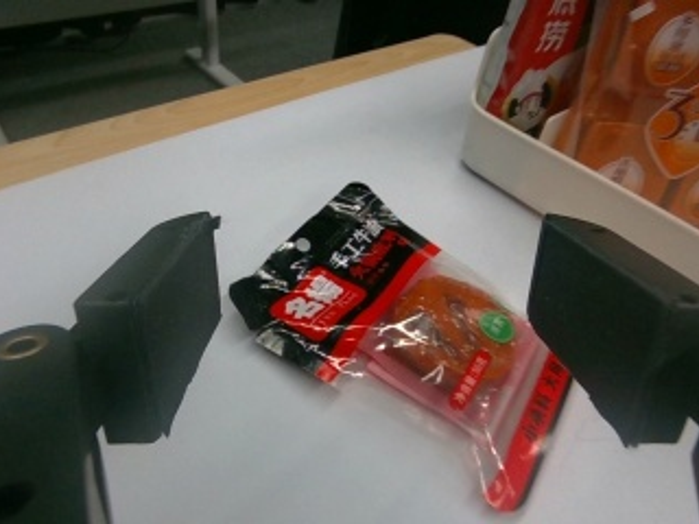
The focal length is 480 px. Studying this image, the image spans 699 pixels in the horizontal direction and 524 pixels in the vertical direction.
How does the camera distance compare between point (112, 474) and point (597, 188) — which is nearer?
point (112, 474)

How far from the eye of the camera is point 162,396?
77 mm

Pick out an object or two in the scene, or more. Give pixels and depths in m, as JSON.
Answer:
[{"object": "packet", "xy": [407, 332], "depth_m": 0.219}]

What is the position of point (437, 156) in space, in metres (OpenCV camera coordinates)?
(0.067, -0.081, 0.363)

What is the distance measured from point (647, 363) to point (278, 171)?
274 mm

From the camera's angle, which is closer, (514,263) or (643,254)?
(643,254)

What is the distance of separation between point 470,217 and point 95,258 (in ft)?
0.74

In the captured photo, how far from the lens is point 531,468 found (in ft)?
0.63

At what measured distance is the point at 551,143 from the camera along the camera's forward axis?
1.000 feet

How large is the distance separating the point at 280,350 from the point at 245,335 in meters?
0.02

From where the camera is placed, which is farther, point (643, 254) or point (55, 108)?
point (55, 108)

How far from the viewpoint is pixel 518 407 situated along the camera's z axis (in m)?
0.21

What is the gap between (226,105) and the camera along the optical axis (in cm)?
38.8

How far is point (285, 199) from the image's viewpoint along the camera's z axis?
30.1cm

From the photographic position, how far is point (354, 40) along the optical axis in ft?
4.71

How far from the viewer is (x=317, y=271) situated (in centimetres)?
24.8

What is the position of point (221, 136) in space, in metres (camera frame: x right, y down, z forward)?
(-0.092, -0.091, 0.341)

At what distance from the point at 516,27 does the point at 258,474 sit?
0.903 ft
